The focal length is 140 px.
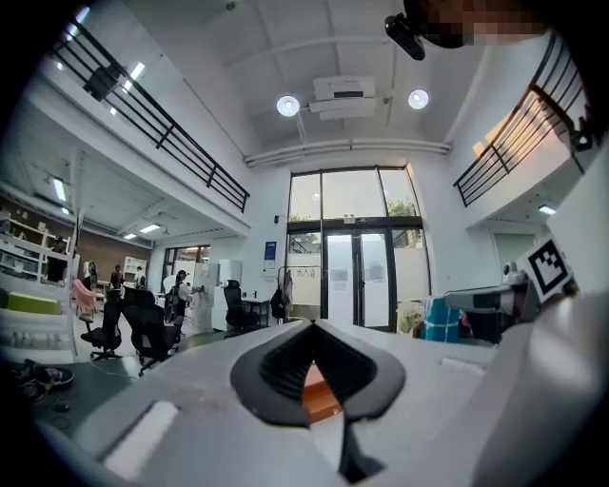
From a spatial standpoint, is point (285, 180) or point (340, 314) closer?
point (340, 314)

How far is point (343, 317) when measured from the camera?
2899mm

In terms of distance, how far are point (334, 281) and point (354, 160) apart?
319.0cm

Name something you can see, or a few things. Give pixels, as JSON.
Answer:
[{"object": "orange box", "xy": [319, 394]}]

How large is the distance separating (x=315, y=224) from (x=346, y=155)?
2089 mm

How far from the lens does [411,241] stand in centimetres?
297.1

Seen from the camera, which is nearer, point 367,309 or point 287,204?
point 367,309

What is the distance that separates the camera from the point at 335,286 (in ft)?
10.133

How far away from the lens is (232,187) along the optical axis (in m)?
3.126

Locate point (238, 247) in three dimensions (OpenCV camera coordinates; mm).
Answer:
(-1809, 2, 3464)

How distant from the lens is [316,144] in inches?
126.60

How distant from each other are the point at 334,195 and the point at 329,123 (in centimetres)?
225.8

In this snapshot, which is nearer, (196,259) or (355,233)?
(355,233)

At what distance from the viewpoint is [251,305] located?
269.6 cm

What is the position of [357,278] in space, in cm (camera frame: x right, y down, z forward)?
(105.8, 67.0, 302.5)

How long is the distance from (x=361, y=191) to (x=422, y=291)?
284.3 centimetres

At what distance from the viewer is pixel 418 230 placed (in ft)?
9.786

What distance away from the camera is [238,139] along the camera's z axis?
312.5 cm
